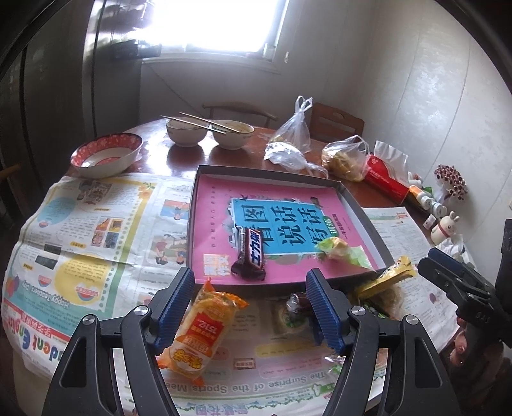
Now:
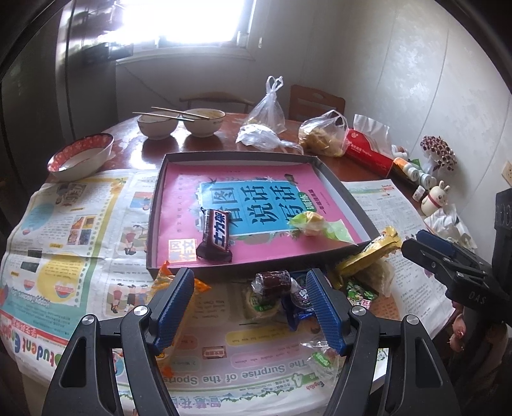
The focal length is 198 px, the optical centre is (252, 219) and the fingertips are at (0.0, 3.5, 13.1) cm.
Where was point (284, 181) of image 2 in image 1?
[310, 204]
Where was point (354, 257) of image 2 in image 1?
[372, 282]
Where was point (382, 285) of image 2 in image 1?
[393, 309]
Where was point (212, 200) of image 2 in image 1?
[244, 217]
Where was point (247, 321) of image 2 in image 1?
[277, 336]
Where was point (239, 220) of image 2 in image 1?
[270, 239]
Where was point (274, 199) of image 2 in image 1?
[301, 222]
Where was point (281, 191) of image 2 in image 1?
[308, 214]
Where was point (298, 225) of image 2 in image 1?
[325, 249]
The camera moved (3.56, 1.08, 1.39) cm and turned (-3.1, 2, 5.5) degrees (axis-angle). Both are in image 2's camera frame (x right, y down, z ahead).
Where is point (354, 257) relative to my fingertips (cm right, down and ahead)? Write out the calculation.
Match in image 1: (372, 282)
Lens distortion: too large to triangulate
Depth by eye ≈ 22.0 cm
Right of the camera ≈ 12.7 cm
Down from the camera ≈ 4.8 cm
From the fingertips = (right, down, depth) − fingertips = (12.7, 4.8, 22.0) − (0.0, 3.5, 13.1) = (12.7, 1.3, 8.9) cm
Would closing now pinch that exact spot? no
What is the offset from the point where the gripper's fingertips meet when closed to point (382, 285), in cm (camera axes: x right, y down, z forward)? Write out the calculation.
Match in image 1: (393, 309)
Lens distortion: too large to triangulate
Depth by eye ≈ 20.5 cm
Right of the camera ≈ 16.9 cm
Down from the camera ≈ 8.6 cm
From the fingertips = (right, down, depth) − fingertips = (16.9, 8.6, 20.5) − (0.0, 3.5, 13.1) = (16.9, 5.1, 7.4) cm
Would closing now pinch that exact spot? no
